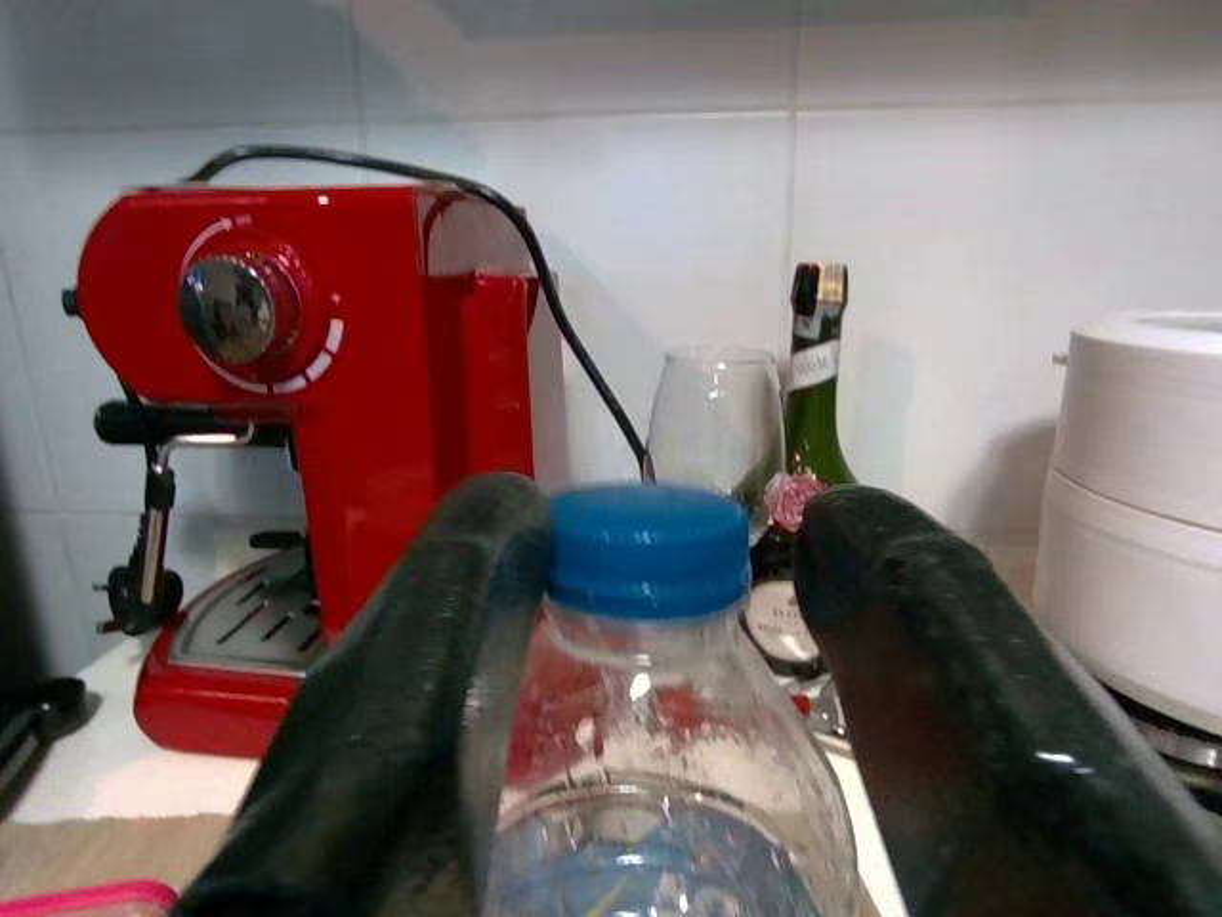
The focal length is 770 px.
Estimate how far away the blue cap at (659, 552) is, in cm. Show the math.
Physical span ≈ 2.6 cm
Edges: (555, 550), (748, 554)
Span in pixels = √((748 - 555)² + (554 - 550)²) = 193 px
Depth = focal length × physical span / span in pixels = 770 × 2.6 / 193 = 10.4 cm
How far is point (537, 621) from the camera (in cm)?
10.2
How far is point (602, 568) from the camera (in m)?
0.097
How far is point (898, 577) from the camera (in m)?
0.072
